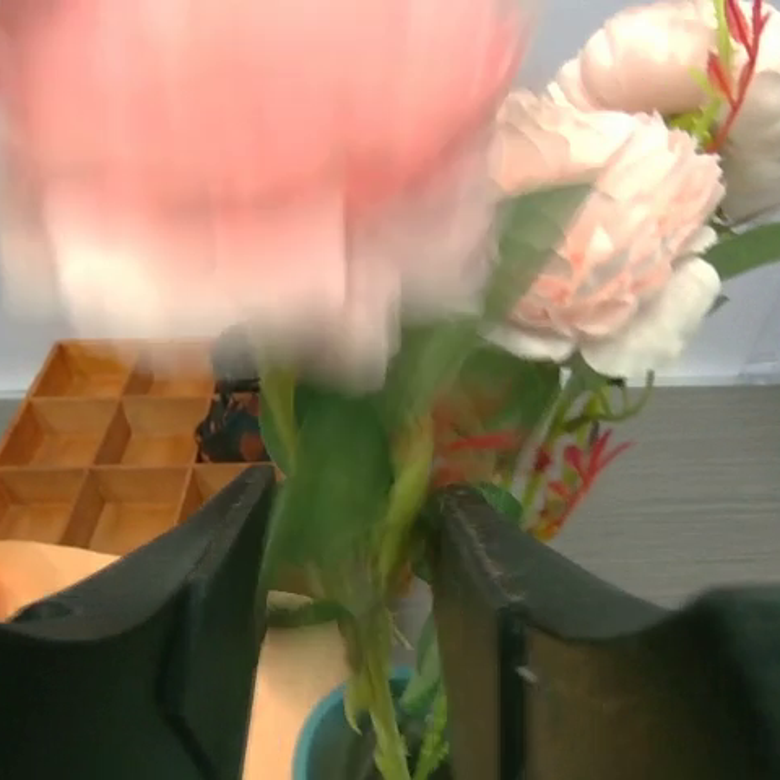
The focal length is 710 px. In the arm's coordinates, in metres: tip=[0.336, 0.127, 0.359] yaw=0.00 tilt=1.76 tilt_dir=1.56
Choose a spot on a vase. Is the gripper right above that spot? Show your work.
Vase: at (332, 743)
Spot straight below the gripper: below the picture
Offset right in the picture ≈ -0.015 m
Offset up in the picture ≈ 0.005 m
Picture right, in the arm's axes = (cos(yaw), sin(yaw)) = (cos(0.00), sin(0.00)) = (1.000, 0.000)
Picture up, in the arm's axes = (-sin(yaw), cos(yaw)) = (0.000, 1.000)
Move = offset right · picture right + offset up · picture up = -0.015 · (1.000, 0.000) + 0.005 · (0.000, 1.000) = (-0.015, 0.005) m
Target = tip + move = (0.336, 0.127) + (-0.015, 0.005) = (0.321, 0.132) m
Distance to move = √((-0.015)² + 0.005²) = 0.016 m
Lined up (within 0.02 m)? 0.016 < 0.02, so yes
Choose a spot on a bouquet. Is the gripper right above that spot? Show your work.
Bouquet: at (285, 169)
Spot straight below the gripper: below the picture
Offset right in the picture ≈ -0.001 m
Offset up in the picture ≈ -0.018 m (as if seen from straight overhead; perspective puts the point's pixel above the landing spot)
Picture right, in the arm's axes = (cos(yaw), sin(yaw)) = (cos(0.00), sin(0.00)) = (1.000, 0.000)
Picture up, in the arm's axes = (-sin(yaw), cos(yaw)) = (0.000, 1.000)
Move = offset right · picture right + offset up · picture up = -0.001 · (1.000, 0.000) + (-0.018) · (0.000, 1.000) = (-0.001, -0.018) m
Target = tip + move = (0.336, 0.127) + (-0.001, -0.018) = (0.335, 0.109) m
Distance to move = √((-0.001)² + (-0.018)²) = 0.018 m
Lined up (within 0.02 m)? 0.018 < 0.02, so yes
